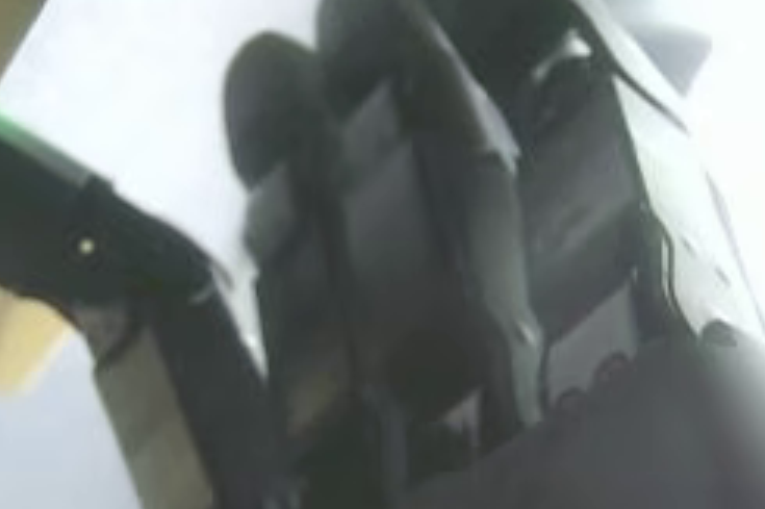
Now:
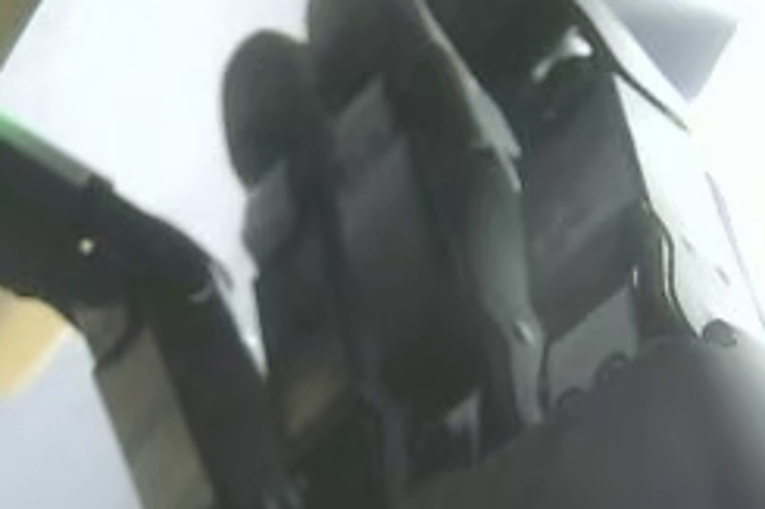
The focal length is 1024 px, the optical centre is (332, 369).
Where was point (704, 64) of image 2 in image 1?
[685, 76]
